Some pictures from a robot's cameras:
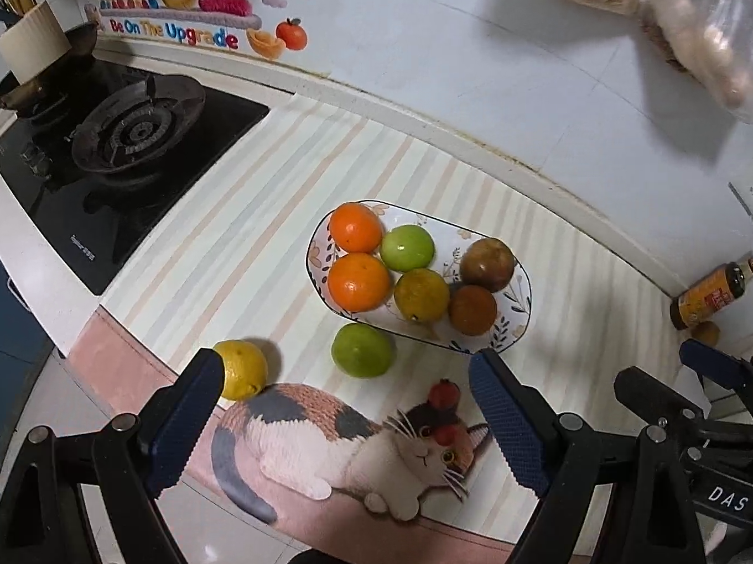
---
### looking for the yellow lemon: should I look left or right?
left

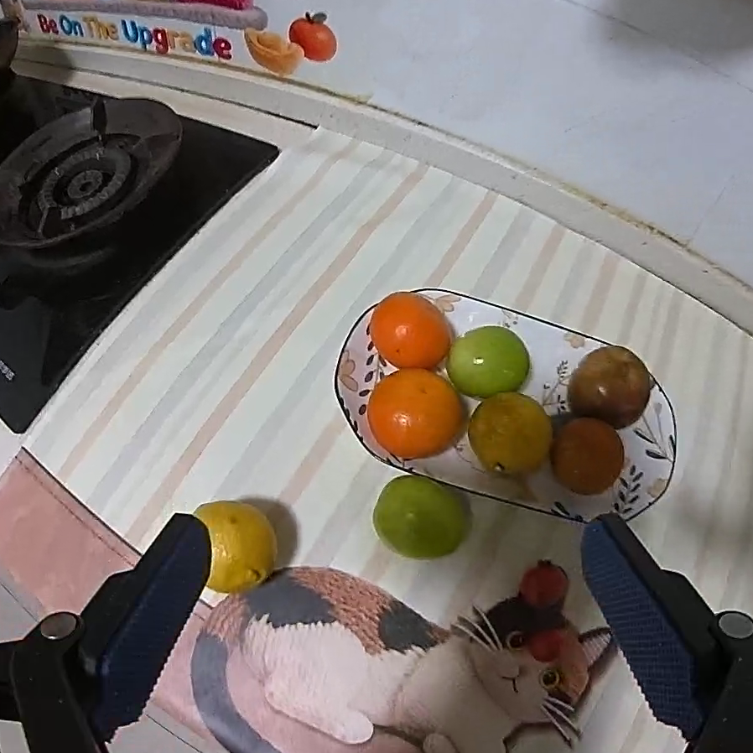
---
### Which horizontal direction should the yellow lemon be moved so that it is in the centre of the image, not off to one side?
right

